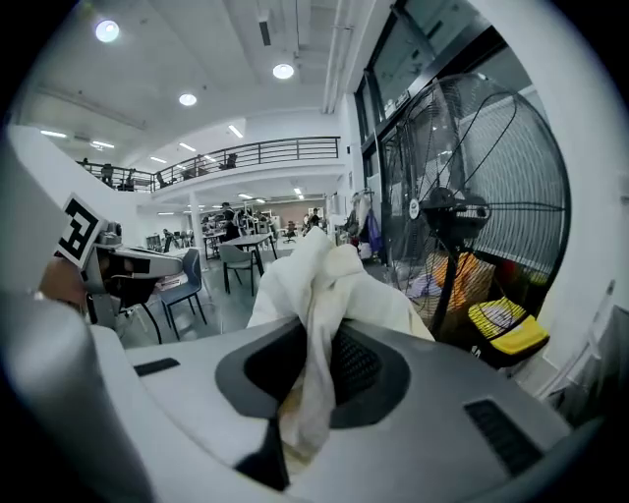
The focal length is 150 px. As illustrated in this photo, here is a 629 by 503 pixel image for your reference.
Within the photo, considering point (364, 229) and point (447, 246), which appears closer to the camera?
point (447, 246)

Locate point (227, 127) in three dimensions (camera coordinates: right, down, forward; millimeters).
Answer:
(-3307, -4488, 4152)

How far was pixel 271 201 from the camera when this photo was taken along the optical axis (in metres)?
5.936

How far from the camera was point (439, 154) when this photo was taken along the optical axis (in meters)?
1.211

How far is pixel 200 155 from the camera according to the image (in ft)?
13.992

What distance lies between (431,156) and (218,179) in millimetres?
5784

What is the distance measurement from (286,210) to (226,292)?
4.505 m

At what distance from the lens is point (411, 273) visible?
1.215 meters

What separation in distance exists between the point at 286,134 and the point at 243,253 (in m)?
4.641

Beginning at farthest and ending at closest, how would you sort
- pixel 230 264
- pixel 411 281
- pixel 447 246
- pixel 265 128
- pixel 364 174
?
pixel 265 128 → pixel 364 174 → pixel 230 264 → pixel 411 281 → pixel 447 246

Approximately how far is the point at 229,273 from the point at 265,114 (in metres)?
5.355

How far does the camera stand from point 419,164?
5.262ft

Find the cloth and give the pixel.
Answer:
(329, 279)

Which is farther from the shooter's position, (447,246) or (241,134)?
(241,134)

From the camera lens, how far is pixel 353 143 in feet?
10.852

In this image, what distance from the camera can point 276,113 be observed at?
13.355 ft

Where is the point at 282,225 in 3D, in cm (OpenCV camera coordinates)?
(-139.5, -90.3, 607.0)

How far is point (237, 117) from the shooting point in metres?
3.832
